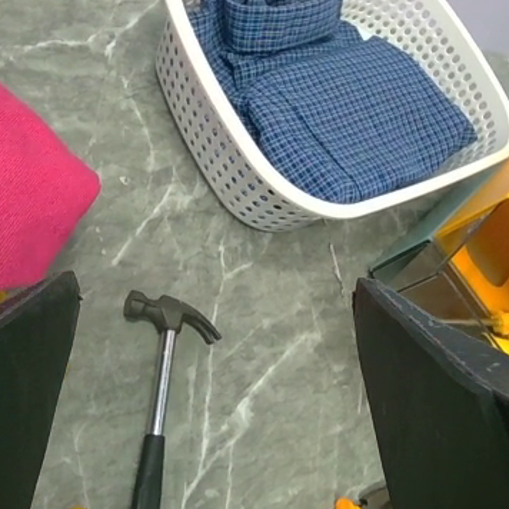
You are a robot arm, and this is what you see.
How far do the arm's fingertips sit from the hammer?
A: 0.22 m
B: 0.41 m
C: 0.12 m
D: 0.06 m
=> A
